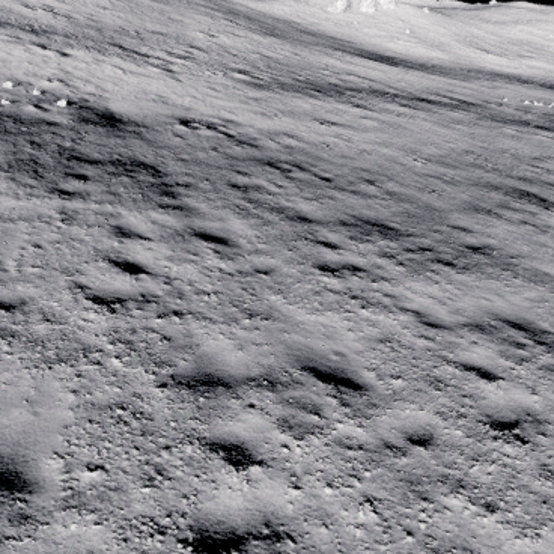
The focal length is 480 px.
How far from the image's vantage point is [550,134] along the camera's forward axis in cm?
2558

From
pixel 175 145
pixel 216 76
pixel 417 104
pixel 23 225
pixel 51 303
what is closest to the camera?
pixel 51 303

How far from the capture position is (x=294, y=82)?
2635 centimetres

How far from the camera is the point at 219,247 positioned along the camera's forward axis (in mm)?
9263

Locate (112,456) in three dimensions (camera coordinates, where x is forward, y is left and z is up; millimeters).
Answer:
(4877, 1723, -1886)

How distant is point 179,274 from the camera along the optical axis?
818 centimetres

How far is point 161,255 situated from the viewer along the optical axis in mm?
8656

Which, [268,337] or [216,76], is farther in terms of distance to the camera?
[216,76]

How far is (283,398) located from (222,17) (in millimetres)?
45690

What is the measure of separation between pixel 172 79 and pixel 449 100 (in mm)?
17277

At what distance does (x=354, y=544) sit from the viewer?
4.49 metres

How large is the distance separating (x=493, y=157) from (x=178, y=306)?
16.3m

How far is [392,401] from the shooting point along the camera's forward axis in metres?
6.34

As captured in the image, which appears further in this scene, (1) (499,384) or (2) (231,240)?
(2) (231,240)

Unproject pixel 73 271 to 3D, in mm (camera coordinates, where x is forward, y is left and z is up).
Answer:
(7725, 3290, 64)

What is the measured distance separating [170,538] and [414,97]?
2915 centimetres

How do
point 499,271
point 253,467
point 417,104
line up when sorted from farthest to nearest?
point 417,104 → point 499,271 → point 253,467

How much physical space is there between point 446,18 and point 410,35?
15.8 metres

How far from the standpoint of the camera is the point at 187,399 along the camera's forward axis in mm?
5745

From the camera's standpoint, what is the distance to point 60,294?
23.5 feet

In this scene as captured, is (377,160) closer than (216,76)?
Yes

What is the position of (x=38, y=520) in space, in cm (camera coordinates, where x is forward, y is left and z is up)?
(418, 216, -221)

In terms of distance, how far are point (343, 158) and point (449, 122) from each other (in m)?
10.8
